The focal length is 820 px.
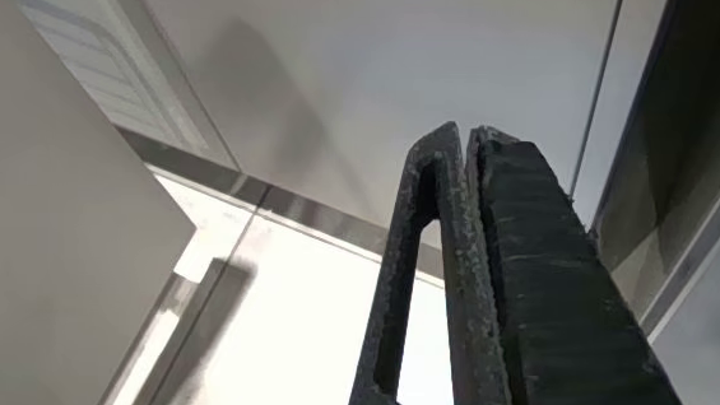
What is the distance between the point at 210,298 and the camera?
0.83 metres

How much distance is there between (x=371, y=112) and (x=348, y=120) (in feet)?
0.10

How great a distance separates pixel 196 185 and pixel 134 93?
0.687 feet

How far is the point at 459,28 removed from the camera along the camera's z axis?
1.378 feet

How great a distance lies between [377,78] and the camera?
0.50m

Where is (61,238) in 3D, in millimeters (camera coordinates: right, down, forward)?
(-222, 27, 610)

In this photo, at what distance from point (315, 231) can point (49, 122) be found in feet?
1.10

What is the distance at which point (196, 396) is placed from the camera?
0.81 m

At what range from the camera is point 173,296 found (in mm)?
854

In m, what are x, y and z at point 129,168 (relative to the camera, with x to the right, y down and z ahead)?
(-0.190, -0.027, 0.670)

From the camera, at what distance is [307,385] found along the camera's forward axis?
795 millimetres

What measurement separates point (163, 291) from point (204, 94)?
0.27 m

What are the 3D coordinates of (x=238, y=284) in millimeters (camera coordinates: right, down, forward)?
(-125, 84, 833)

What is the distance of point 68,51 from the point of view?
66.9cm

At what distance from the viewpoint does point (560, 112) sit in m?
0.46

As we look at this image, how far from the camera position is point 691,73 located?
385 mm

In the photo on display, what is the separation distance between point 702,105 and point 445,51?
139mm

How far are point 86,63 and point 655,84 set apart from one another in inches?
18.55
